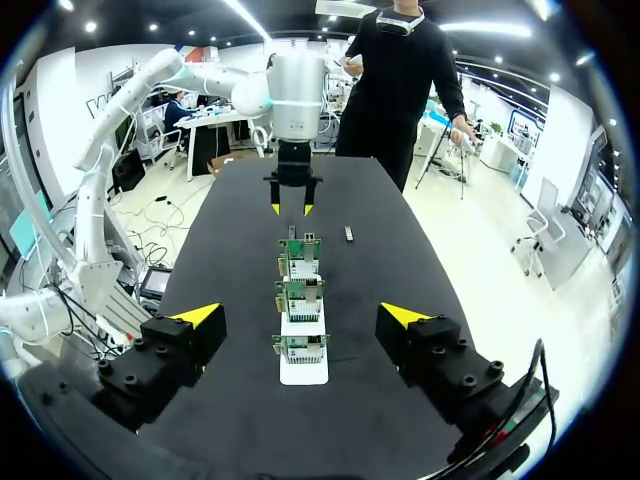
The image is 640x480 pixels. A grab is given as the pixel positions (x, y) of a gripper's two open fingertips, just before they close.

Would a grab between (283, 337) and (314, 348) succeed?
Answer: No

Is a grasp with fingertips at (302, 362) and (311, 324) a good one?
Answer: Yes

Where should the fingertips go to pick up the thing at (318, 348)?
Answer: [[267, 340], [334, 346]]

